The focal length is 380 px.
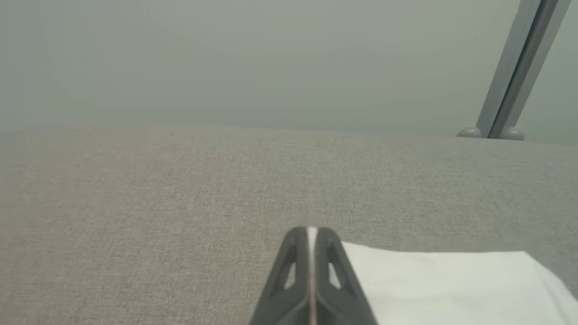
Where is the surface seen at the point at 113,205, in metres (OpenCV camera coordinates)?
(-0.106, 0.026, 0.237)

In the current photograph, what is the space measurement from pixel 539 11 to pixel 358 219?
0.503m

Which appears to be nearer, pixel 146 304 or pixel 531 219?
pixel 146 304

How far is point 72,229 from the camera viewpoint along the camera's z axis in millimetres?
219

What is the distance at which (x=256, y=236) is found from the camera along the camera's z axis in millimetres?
210

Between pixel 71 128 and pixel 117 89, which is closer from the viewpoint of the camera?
pixel 71 128

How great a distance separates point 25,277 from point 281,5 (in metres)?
0.461

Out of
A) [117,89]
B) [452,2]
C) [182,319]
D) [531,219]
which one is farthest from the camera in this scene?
[117,89]

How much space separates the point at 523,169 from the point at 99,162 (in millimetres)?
318

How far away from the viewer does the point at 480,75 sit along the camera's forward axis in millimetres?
577

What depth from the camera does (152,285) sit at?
0.596 feet

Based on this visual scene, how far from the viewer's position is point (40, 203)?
24.1cm

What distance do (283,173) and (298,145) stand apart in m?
0.048

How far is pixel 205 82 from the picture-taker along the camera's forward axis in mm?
610

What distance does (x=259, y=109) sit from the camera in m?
0.629

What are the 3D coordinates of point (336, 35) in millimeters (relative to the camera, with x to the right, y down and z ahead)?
(68, -177, 560)

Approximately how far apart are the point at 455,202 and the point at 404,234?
54 millimetres

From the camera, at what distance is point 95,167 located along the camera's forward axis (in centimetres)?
28.1

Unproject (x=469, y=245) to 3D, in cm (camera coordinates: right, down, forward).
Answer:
(10.1, 4.6, 20.3)

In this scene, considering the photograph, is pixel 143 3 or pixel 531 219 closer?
pixel 531 219

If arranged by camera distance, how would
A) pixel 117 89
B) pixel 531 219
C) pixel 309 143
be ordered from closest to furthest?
pixel 531 219, pixel 309 143, pixel 117 89

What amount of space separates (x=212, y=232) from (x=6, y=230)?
0.384 feet

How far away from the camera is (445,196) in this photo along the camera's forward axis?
24.7 cm
